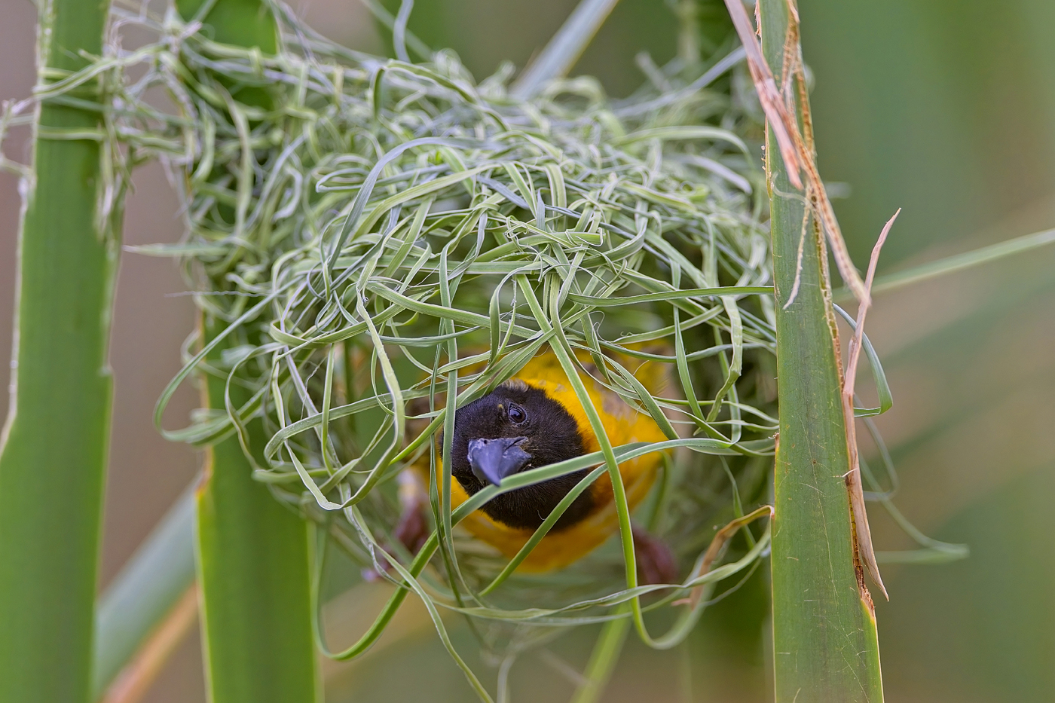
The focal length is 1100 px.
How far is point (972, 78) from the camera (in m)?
0.327
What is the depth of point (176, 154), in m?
0.288
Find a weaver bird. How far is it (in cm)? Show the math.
Location: (545, 440)
Endpoints: (420, 474), (661, 457)
Size in pixels = √((661 - 420)² + (474 - 457)²) = 242 px
Physical size ≈ 5.9 cm
Depth = focal length · physical size / size in pixels = 1100 · 5.9 / 242 = 26.8 cm
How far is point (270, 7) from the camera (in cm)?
29.3
